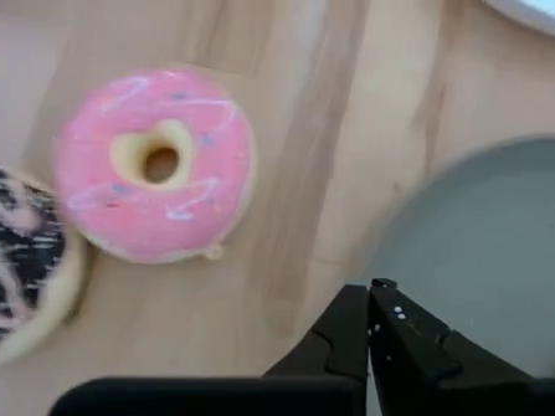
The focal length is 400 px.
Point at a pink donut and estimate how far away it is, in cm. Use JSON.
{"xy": [160, 111], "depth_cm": 16.1}
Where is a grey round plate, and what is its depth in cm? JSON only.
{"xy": [553, 247], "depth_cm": 18.5}
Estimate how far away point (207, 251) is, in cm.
17.1
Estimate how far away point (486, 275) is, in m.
0.180
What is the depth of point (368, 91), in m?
0.195
